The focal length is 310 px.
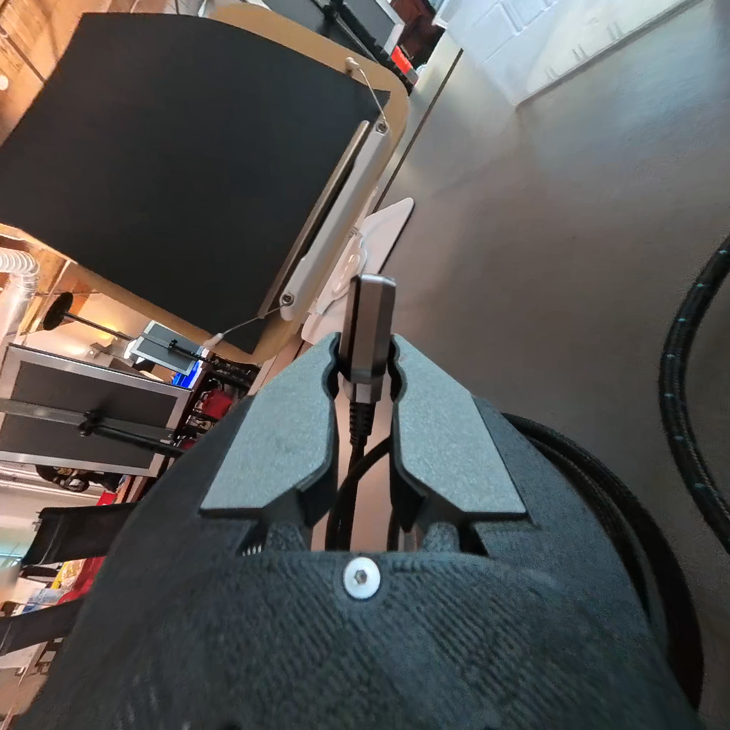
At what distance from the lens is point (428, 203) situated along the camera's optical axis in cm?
35.4

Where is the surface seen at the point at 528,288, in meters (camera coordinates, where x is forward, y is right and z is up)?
(0.192, 0.102, 0.048)

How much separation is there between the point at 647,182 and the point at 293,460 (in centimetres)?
22.1

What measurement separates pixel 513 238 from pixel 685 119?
9.3 centimetres

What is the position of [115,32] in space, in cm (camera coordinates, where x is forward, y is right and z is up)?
(36.4, -29.7, 39.5)

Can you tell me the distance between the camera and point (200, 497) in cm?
6.6

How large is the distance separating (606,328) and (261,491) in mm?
165

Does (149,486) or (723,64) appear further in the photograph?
(149,486)

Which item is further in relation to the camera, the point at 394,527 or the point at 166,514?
the point at 394,527

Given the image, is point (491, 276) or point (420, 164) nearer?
point (491, 276)

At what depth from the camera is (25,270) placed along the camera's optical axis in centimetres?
360.9

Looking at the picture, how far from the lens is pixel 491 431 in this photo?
0.269 ft

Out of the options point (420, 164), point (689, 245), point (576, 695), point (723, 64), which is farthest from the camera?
point (420, 164)

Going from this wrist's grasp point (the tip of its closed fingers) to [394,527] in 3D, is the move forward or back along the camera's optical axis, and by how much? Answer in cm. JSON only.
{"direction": "forward", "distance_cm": 3.1}

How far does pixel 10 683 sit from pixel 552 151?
594.6 cm

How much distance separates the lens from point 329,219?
286mm

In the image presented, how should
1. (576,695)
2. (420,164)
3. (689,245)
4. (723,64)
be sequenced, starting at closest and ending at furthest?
(576,695) < (689,245) < (723,64) < (420,164)

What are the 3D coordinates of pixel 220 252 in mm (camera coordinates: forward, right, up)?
(295, -139, 109)

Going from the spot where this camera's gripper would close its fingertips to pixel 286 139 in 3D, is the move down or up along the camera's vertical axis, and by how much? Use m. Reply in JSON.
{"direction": "up", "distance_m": 0.206}

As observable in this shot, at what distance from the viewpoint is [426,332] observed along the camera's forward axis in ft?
0.83

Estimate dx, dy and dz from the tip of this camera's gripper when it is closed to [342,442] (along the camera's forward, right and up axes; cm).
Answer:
(12.7, -2.0, -8.6)

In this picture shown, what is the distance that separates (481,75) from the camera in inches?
15.39

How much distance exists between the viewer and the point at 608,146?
0.19 m

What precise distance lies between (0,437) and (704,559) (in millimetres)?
956

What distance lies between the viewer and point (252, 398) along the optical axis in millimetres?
93

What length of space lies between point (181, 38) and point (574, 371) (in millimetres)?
494

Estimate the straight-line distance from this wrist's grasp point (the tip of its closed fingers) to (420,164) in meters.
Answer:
0.39
